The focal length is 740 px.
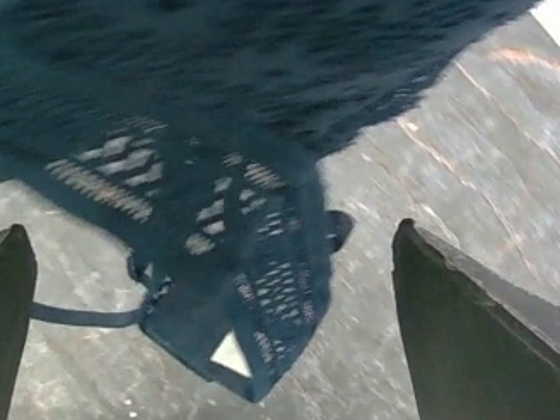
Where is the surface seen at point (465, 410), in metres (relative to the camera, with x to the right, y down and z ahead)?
(0.026, 0.028, 0.108)

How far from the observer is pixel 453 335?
0.113 m

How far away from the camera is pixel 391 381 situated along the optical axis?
1.480 feet

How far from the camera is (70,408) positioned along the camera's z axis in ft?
1.361

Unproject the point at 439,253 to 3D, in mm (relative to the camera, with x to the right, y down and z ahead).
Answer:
(26, 7, 127)

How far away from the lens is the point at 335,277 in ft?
1.555

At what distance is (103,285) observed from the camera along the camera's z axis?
44.8 cm

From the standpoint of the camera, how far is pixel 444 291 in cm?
11.6

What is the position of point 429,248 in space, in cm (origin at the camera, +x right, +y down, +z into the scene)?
(2.5, 0.6, 13.0)

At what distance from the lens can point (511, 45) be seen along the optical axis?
1.904 ft

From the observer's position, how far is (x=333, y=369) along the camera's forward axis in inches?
17.67

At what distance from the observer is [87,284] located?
0.447 metres

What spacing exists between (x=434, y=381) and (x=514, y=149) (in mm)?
444

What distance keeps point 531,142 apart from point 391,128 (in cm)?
10.3
